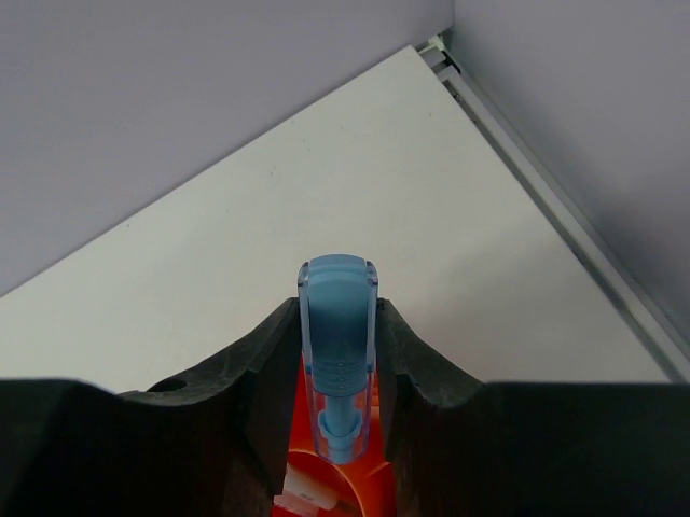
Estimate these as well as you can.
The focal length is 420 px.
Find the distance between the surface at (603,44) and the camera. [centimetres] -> 21.8 cm
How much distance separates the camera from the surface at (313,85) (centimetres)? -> 34.7 cm
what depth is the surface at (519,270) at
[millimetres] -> 292 mm
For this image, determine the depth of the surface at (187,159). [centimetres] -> 35.0 cm
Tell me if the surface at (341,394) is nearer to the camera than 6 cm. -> nope
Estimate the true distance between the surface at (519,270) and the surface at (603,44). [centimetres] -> 14.2 cm
